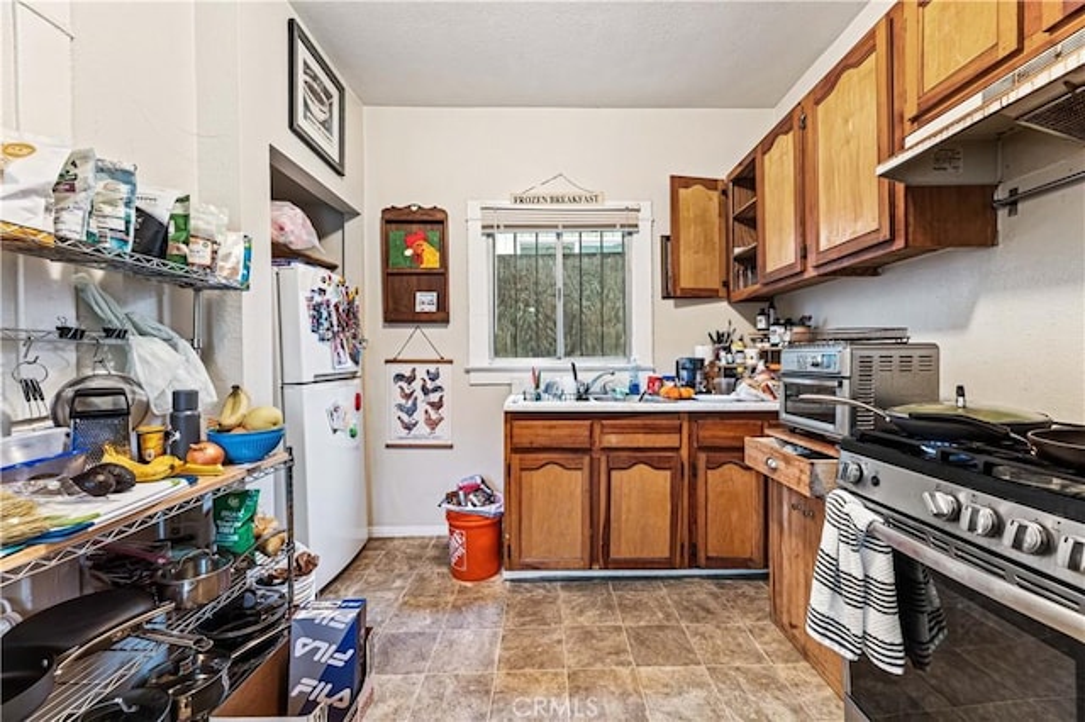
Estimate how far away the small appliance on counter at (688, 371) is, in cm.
292.2
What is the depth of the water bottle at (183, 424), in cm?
131.5
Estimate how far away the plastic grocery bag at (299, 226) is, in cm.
224.6
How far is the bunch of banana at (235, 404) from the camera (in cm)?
148.3
